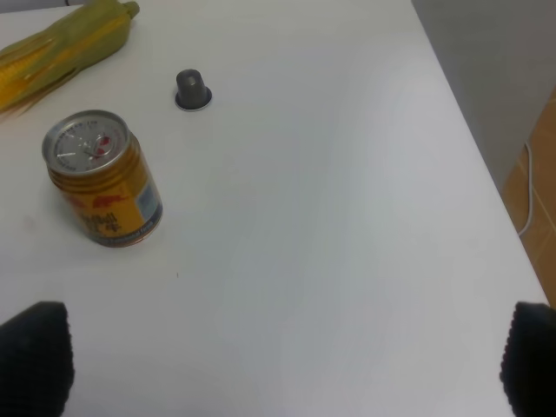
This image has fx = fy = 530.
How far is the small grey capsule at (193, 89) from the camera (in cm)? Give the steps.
Actual size ≈ 4.0 cm
Opposite edges: (193, 69), (193, 110)
Apparent size = 110 - 69 = 41 px
Depth = focal length · actual size / apparent size = 530 · 4.0 / 41 = 51.7 cm
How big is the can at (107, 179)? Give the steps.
Actual size ≈ 10.8 cm
Opposite edges: (65, 118), (146, 235)
Apparent size = √((146 - 65)² + (235 - 118)²) = 142 px
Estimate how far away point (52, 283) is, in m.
0.408
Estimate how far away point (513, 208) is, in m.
1.521
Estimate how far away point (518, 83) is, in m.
0.992
